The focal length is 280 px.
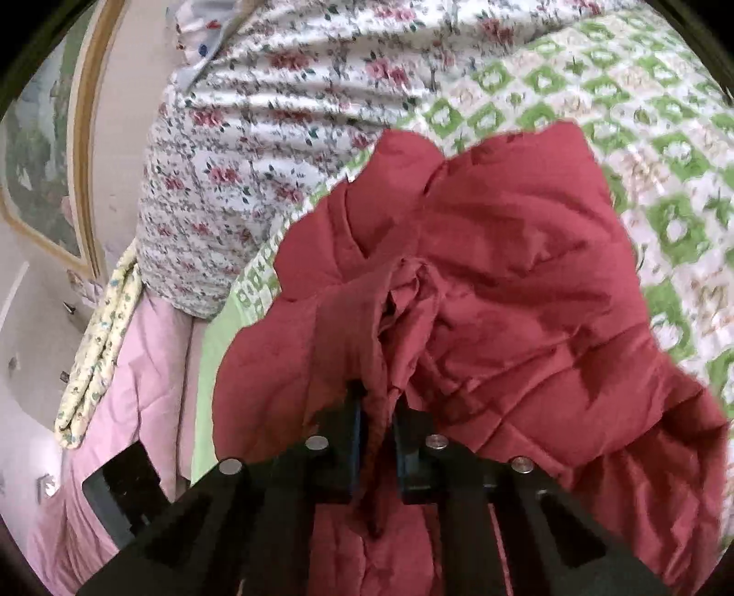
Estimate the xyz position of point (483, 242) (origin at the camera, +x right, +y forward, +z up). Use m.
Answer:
(0.056, 0.132, 0.036)

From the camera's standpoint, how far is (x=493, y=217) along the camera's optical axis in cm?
12.6

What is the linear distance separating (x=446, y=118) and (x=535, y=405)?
11.94 inches

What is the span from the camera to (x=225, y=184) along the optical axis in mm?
367

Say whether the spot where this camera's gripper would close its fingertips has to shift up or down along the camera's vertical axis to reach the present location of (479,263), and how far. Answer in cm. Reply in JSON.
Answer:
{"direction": "up", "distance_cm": 6.2}

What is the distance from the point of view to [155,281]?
606 mm

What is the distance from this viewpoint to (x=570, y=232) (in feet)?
0.326

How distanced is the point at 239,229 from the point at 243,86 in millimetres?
256

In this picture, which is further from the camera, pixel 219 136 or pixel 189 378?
pixel 189 378

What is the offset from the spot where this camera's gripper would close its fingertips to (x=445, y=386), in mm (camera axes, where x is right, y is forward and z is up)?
(36, 6, 0)

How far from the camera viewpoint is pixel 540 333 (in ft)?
0.368

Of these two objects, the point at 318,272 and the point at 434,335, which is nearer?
the point at 434,335

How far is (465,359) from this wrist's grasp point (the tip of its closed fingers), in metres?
0.047

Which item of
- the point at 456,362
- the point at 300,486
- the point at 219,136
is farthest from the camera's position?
the point at 219,136

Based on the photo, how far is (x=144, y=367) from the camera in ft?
1.822

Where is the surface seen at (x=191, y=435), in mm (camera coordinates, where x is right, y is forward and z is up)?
(-524, 641, -350)

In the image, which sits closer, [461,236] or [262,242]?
[461,236]

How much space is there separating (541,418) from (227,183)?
0.469m

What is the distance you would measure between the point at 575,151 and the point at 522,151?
1.33 inches

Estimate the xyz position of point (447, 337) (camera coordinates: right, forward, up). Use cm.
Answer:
(3.9, 14.2, -1.2)

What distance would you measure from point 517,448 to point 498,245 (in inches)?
3.67

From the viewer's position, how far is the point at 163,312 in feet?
2.153

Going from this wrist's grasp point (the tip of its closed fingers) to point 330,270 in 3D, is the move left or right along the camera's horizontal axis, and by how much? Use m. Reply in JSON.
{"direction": "left", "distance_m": 0.047}

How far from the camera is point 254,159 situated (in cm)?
34.1

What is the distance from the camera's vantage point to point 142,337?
589 millimetres

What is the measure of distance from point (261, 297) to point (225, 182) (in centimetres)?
25.4

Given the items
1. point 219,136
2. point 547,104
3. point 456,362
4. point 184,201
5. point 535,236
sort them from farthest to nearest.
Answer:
point 184,201, point 219,136, point 547,104, point 456,362, point 535,236
